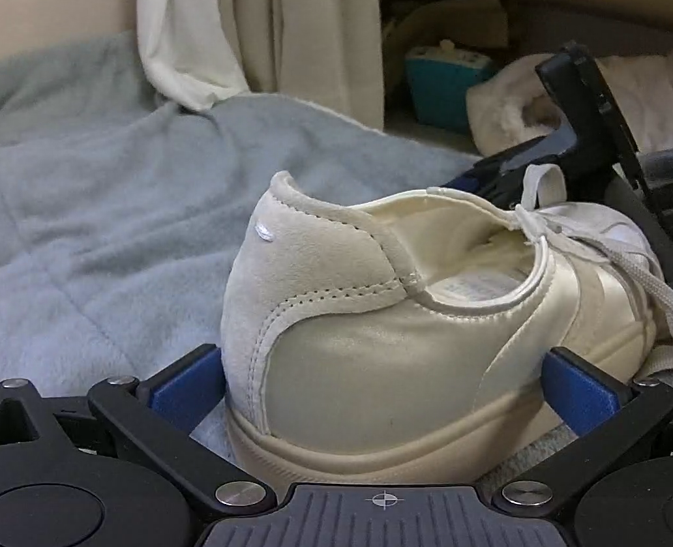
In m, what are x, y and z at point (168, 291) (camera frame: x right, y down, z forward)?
(-0.080, 0.009, 0.223)

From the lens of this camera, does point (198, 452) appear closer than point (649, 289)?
Yes

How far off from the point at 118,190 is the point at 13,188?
0.276ft

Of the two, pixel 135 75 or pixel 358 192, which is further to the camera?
pixel 135 75

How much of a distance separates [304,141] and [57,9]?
42.4 centimetres

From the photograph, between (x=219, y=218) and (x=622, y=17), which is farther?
(x=622, y=17)

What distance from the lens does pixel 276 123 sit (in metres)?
0.473

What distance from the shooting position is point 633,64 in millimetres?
585

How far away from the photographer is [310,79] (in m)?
0.568

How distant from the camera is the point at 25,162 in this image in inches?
12.74

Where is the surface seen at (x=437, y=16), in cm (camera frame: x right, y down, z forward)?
(17.2, -45.4, 76.7)

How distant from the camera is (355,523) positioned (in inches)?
2.30

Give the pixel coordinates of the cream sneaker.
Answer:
[396,318]

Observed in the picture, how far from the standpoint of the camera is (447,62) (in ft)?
2.459

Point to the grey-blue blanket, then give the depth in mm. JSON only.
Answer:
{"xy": [24, 228], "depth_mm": 275}

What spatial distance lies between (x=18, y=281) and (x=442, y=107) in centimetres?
75.0

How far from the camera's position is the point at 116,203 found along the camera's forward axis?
30.8cm

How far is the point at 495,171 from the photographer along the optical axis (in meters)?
0.354

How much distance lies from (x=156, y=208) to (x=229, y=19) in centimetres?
37.4
